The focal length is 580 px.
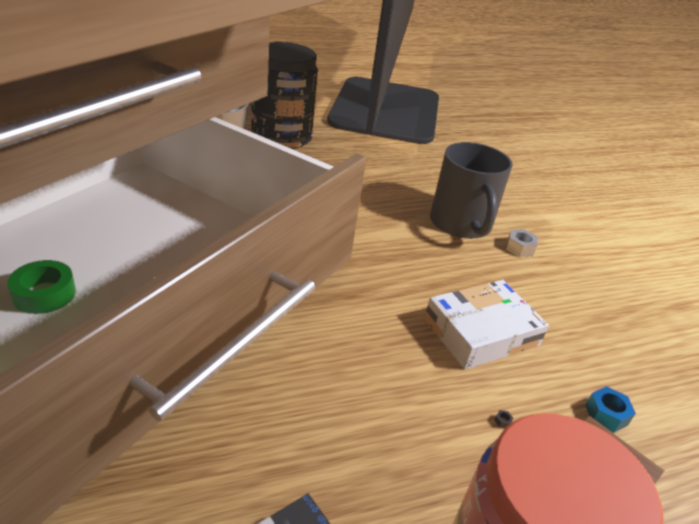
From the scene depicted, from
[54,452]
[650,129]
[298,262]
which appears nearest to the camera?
[54,452]

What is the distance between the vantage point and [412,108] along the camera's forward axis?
973 millimetres

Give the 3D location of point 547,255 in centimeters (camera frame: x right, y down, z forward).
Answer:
(23.4, -0.7, 68.9)

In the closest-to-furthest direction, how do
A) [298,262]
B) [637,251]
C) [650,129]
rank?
1. [298,262]
2. [637,251]
3. [650,129]

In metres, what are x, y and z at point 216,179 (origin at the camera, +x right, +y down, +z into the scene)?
(-0.147, -0.091, 0.647)

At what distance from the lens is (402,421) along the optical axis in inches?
18.58

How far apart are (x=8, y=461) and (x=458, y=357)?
358 mm

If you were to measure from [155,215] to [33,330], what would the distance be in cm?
18.8

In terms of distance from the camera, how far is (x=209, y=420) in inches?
17.74

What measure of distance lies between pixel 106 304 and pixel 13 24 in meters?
0.354

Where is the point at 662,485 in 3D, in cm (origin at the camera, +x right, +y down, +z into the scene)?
(24.3, 17.4, 45.4)

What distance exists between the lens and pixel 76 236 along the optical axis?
0.579m

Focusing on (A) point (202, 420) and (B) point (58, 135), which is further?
(A) point (202, 420)

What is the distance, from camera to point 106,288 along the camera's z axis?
1.719 feet

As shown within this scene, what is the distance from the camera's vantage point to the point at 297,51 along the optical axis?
0.780 metres

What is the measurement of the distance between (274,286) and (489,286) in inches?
8.78

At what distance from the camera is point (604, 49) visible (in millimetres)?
1455

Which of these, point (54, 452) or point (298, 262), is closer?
point (54, 452)

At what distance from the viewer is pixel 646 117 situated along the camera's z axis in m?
1.104

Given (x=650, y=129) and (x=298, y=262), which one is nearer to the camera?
(x=298, y=262)

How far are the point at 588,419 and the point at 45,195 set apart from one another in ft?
1.829

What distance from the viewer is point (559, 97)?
3.719 feet

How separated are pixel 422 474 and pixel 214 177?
0.387 metres
